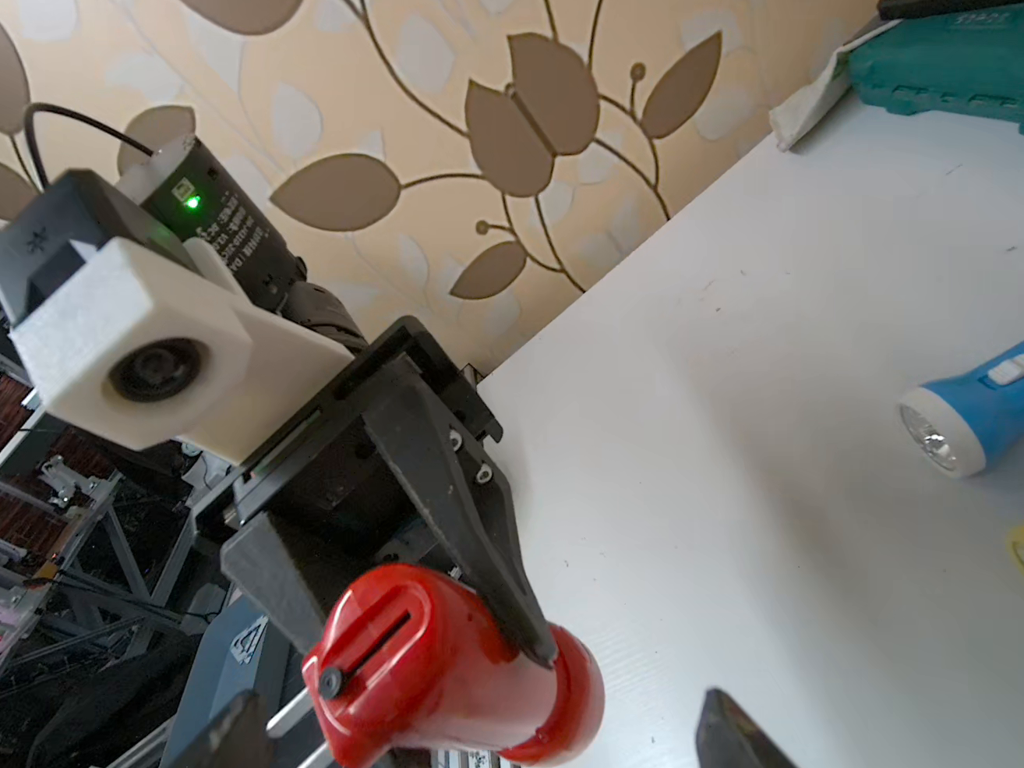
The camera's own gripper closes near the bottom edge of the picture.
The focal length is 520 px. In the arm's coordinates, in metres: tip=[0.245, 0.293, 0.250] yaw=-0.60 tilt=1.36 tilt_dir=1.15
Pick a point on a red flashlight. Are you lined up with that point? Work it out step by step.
Red flashlight: pixel (414, 674)
Where the gripper would land if lowered vertically: below the image
Offset right in the image ≈ -0.017 m
Offset up in the image ≈ 0.013 m
Image right, in the arm's axes = (cos(yaw), sin(yaw)) = (cos(-0.60), sin(-0.60)) = (0.825, -0.565)
Image up, in the arm's axes = (-sin(yaw), cos(yaw)) = (0.565, 0.825)
Move = offset right * image right + offset up * image up = -0.017 * (0.825, -0.565) + 0.013 * (0.565, 0.825) = (-0.007, 0.020) m
Target = tip + move = (0.245, 0.293) + (-0.007, 0.020) = (0.238, 0.313) m
Distance to move = sqrt((-0.007)^2 + 0.020^2) = 0.021 m
Lined up (within 0.02 m)? 0.021 >= 0.02, so no
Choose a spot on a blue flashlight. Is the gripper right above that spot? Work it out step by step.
Blue flashlight: pixel (965, 416)
Where the gripper would land if lowered vertically: below the image
Offset right in the image ≈ 0.136 m
Offset up in the image ≈ 0.159 m
Image right, in the arm's axes = (cos(yaw), sin(yaw)) = (cos(-0.60), sin(-0.60)) = (0.825, -0.565)
Image up, in the arm's axes = (-sin(yaw), cos(yaw)) = (0.565, 0.825)
Move = offset right * image right + offset up * image up = 0.136 * (0.825, -0.565) + 0.159 * (0.565, 0.825) = (0.202, 0.054) m
Target = tip + move = (0.245, 0.293) + (0.202, 0.054) = (0.447, 0.347) m
Distance to move = sqrt(0.202^2 + 0.054^2) = 0.209 m
Lined up (within 0.02 m)? 0.209 >= 0.02, so no
